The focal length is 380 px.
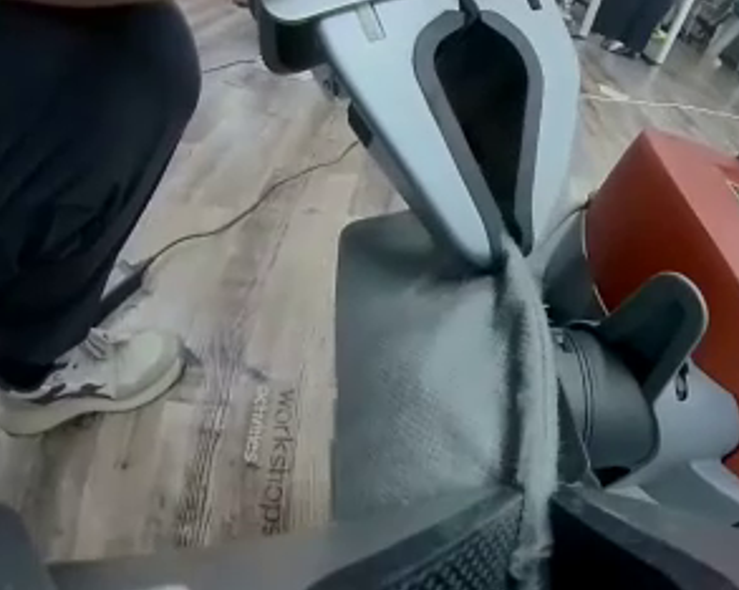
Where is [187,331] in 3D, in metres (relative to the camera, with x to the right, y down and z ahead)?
(-0.273, 0.052, 0.600)

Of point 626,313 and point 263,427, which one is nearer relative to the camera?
point 626,313

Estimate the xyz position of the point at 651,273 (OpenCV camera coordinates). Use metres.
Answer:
(0.120, -0.010, 0.132)

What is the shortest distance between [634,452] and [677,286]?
2.76 inches

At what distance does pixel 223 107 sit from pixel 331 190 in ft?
1.625

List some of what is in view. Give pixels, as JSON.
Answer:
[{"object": "bag", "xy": [414, 404]}]

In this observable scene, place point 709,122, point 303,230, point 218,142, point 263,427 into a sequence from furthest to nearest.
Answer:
point 709,122
point 218,142
point 303,230
point 263,427

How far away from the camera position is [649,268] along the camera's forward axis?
0.134 meters

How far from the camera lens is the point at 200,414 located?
1.701 feet

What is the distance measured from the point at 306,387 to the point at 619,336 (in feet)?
1.530

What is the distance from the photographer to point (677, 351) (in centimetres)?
9.3

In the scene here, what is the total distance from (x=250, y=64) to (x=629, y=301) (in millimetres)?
1445

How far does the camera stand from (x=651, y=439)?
0.355 ft

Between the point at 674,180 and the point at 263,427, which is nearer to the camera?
the point at 674,180

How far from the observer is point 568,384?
116 mm

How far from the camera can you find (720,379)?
0.341ft

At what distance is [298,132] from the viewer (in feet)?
3.116

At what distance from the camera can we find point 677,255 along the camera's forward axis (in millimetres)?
119
